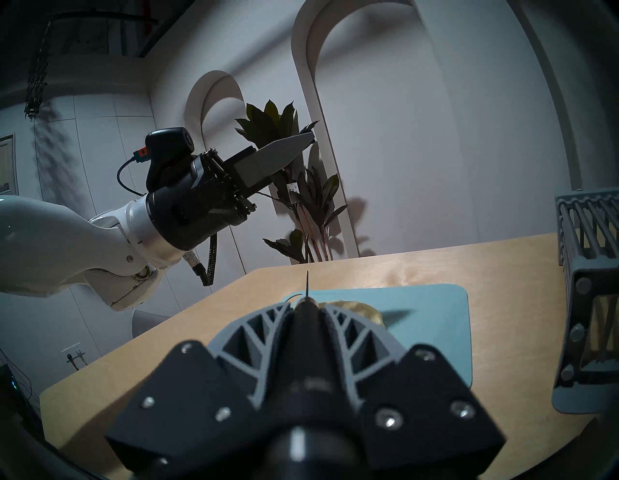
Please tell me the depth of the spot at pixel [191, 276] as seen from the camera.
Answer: ~247 centimeters
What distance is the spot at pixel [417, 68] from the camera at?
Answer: ~123 centimeters
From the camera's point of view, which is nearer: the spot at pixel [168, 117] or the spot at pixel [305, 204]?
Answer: the spot at pixel [305, 204]
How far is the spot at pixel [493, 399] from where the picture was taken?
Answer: ~13 centimeters
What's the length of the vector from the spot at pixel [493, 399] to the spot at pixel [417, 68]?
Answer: ~165 centimeters
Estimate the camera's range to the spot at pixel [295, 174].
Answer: ~157 centimeters
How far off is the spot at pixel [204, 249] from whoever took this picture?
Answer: ~249 centimeters
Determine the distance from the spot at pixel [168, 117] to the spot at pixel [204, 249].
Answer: ~141 centimeters
